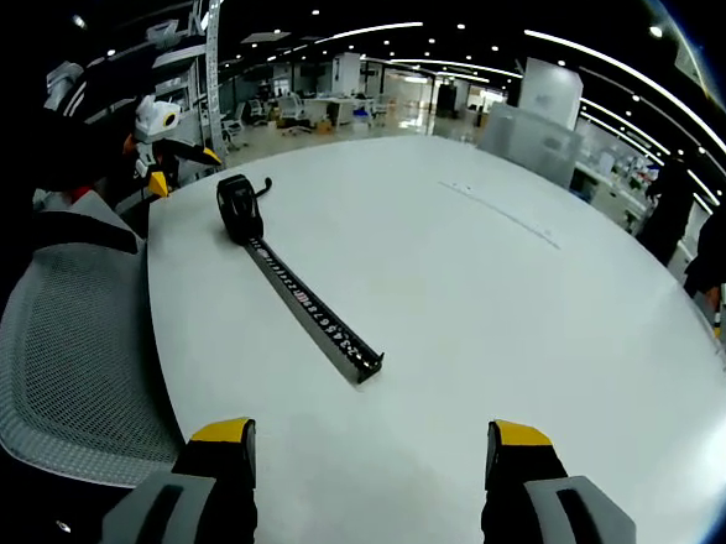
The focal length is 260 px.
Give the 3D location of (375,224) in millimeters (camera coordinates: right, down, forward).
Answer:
(17, -69, 373)

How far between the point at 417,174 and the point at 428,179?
33mm

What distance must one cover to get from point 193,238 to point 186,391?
0.880 ft

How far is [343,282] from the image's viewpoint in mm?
281

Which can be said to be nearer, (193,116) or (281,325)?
(281,325)

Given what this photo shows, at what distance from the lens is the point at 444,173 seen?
56.5 cm

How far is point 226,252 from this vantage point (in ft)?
1.057

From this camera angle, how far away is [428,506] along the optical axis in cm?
11.8

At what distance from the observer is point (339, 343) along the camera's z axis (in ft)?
0.701

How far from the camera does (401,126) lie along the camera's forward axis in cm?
406.9

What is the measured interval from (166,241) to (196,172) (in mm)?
1047

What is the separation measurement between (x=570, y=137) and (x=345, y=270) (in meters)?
1.082

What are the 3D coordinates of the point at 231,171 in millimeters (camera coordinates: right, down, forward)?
(-365, -287, 629)

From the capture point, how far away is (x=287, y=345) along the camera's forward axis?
0.220m

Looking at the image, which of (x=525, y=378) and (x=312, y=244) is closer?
(x=525, y=378)

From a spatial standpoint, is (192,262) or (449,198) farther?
(449,198)

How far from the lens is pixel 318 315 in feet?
0.776
